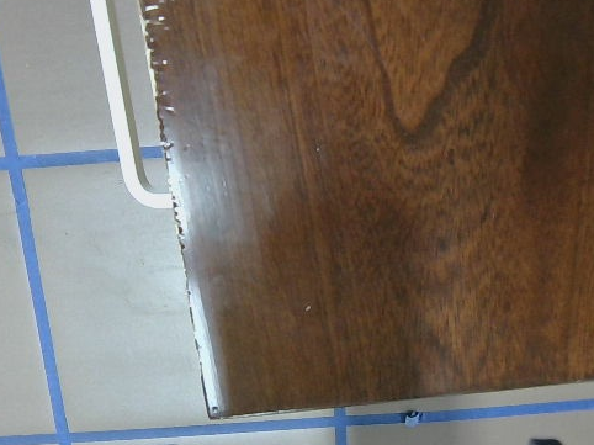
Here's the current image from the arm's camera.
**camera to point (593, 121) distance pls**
22.9 centimeters

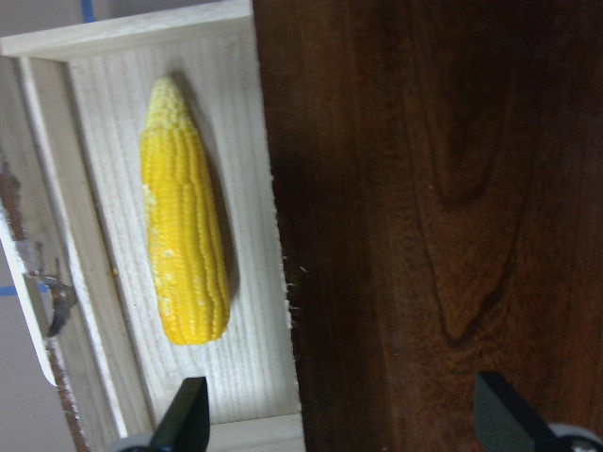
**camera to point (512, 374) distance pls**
24.4 centimeters

